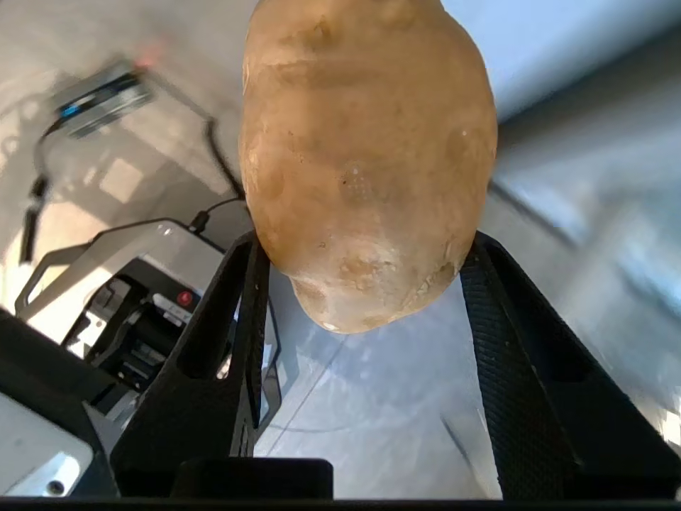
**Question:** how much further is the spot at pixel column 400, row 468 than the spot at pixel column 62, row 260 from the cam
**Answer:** 29.7 centimetres

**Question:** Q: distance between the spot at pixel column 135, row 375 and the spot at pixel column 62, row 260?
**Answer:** 32.1 centimetres

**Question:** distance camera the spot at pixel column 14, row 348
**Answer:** 40.2 centimetres

